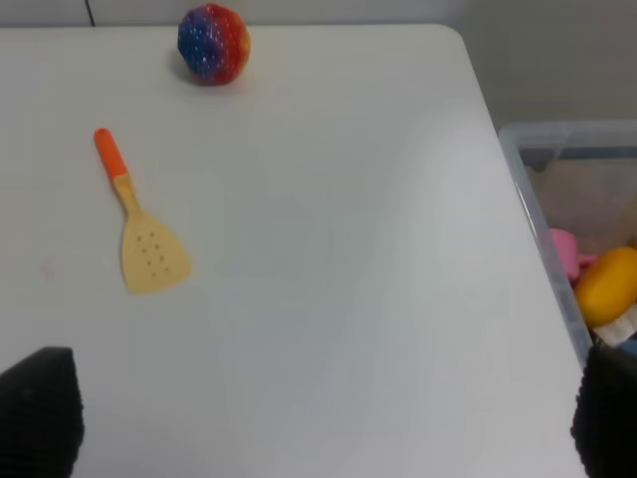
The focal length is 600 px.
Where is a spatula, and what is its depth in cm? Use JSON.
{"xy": [155, 261], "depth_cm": 47.0}
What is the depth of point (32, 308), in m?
0.442
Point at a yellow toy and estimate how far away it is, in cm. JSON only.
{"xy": [607, 288], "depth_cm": 66.3}
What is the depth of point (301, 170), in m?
0.536
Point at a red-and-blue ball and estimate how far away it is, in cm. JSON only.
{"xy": [213, 40], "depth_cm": 53.3}
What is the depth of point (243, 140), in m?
0.550
